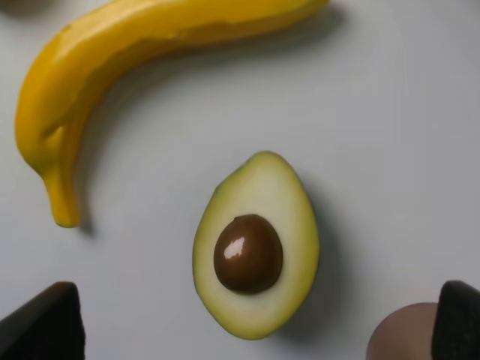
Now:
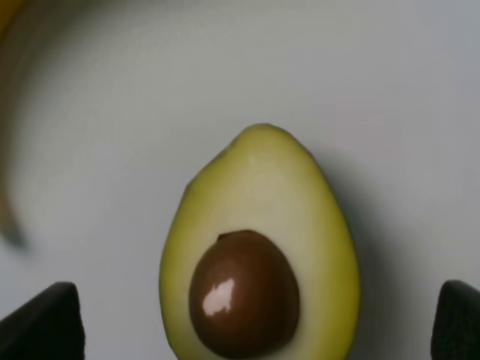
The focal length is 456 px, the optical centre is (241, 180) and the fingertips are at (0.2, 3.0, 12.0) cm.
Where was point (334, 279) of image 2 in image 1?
[305, 243]
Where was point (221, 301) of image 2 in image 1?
[236, 250]
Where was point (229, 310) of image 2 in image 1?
[240, 255]
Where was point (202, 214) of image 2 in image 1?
[224, 203]
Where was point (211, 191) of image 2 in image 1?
[231, 189]
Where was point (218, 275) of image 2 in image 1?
[235, 235]
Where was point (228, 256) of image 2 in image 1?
[241, 225]
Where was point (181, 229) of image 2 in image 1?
[210, 212]
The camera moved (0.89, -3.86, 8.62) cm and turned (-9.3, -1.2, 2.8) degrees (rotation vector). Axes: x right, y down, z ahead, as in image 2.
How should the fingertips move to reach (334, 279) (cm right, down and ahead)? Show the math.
In image 1: (305, 243)
Lens distortion: small
Corrected for the turn = (305, 243) rotated by (9.3, 1.2, -2.8) degrees = (315, 165)
Shift in y = 165 - 279 = -114 px
Pixels from centre = 165 - 180 = -15 px
Depth = (focal length * move down - pixels from centre * move ahead) / shift = (456 * (-3.86) - (-15) * 8.62) / (-114) = (-1760.16 - (-129.3)) / (-114) = -1630.86 / (-114) = 14.3 cm
Right of the camera = (x - centre x) * depth / focal length = (334 - 241) * 14.3 / 456 = 2.9 cm
Down from the camera = (y - centre y) * depth / focal length = (279 - 180) * 14.3 / 456 = 3.1 cm
From the fingertips = (right, down, depth) - fingertips = (2.9, 3.1, 14.3) - (0.2, 3.0, 12.0) = (2.7, 0.1, 2.3) cm
Between the fingers? no
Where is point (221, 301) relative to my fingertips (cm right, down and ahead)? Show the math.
In image 1: (236, 250)
Lens distortion: small
Corrected for the turn = (236, 250) rotated by (9.3, 1.2, -2.8) degrees = (247, 175)
Shift in y = 175 - 301 = -126 px
Pixels from centre = 175 - 180 = -5 px
Depth = (focal length * move down - pixels from centre * move ahead) / shift = (456 * (-3.86) - (-5) * 8.62) / (-126) = (-1760.16 - (-43.1)) / (-126) = -1717.06 / (-126) = 13.6 cm
Right of the camera = (x - centre x) * depth / focal length = (221 - 241) * 13.6 / 456 = -0.6 cm
Down from the camera = (y - centre y) * depth / focal length = (301 - 180) * 13.6 / 456 = 3.6 cm
From the fingertips = (right, down, depth) - fingertips = (-0.6, 3.6, 13.6) - (0.2, 3.0, 12.0) = (-0.8, 0.6, 1.6) cm
Between the fingers? maybe
